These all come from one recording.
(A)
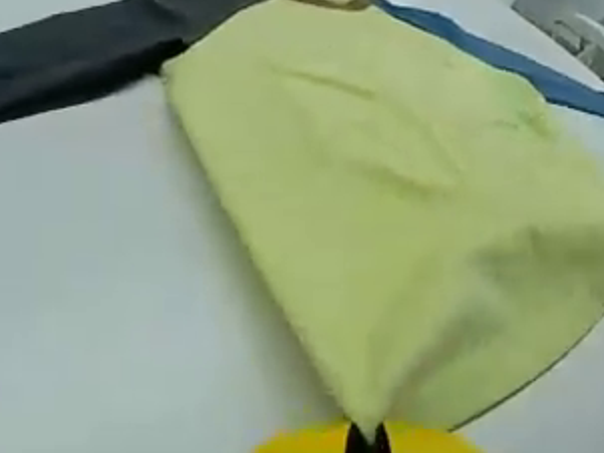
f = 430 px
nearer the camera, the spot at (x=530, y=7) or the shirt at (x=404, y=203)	The shirt at (x=404, y=203)
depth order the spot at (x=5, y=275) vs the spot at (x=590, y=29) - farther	The spot at (x=590, y=29)
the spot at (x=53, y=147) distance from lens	18.2 centimetres
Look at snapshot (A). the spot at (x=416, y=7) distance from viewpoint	49.1 centimetres
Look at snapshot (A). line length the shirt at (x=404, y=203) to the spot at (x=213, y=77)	13.7 centimetres
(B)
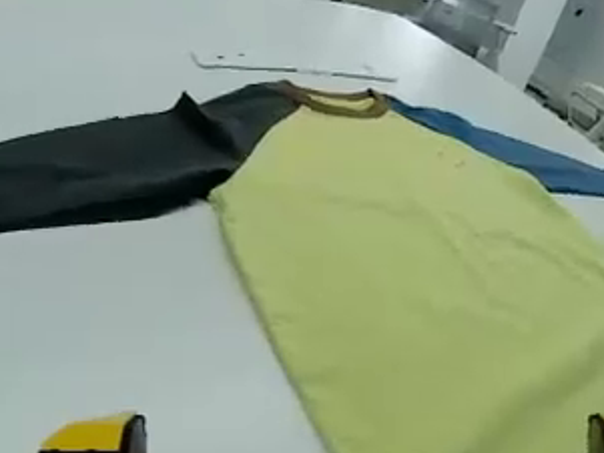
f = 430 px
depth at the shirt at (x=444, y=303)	25.2 centimetres
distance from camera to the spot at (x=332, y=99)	46.8 centimetres
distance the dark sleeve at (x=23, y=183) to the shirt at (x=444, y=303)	29.6 centimetres
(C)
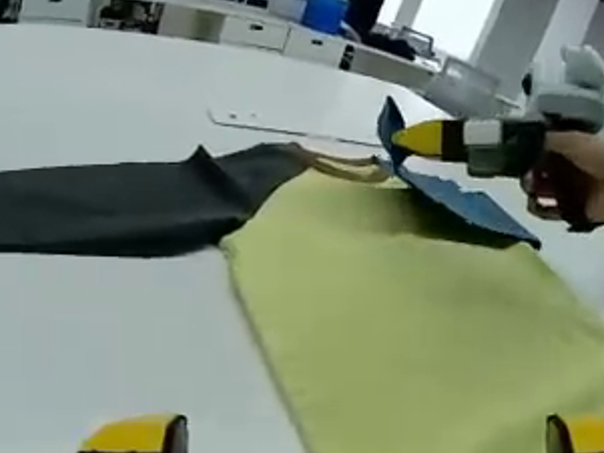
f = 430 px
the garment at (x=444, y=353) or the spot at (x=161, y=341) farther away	The garment at (x=444, y=353)
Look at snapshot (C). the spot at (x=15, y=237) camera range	23.6 centimetres
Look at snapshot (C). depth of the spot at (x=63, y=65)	56.7 centimetres
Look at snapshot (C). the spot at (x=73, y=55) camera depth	63.1 centimetres
